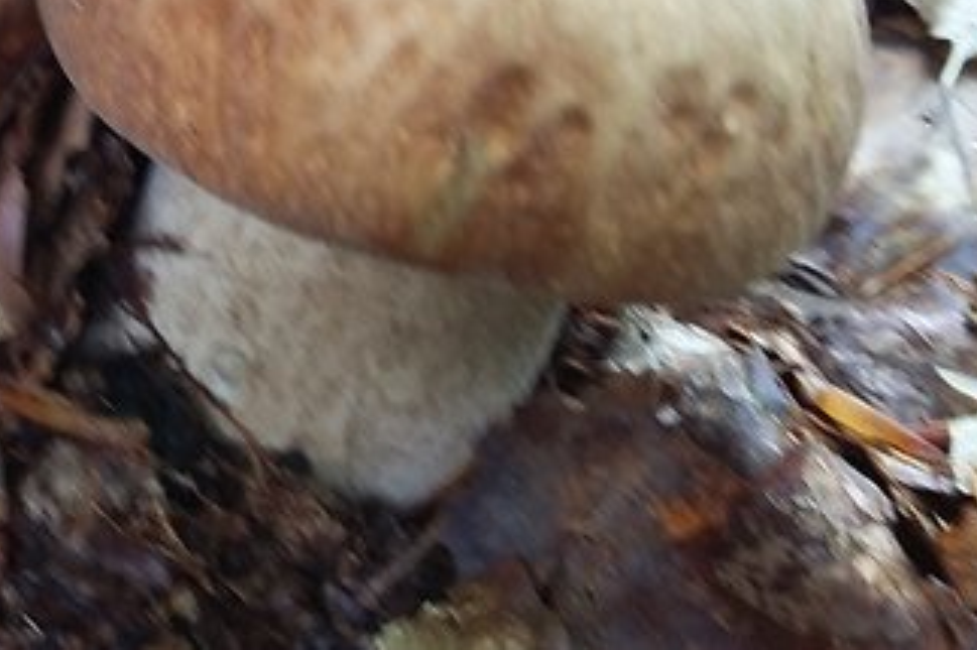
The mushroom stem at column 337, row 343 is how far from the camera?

The mushroom stem at column 337, row 343 sits about 321 millimeters away.

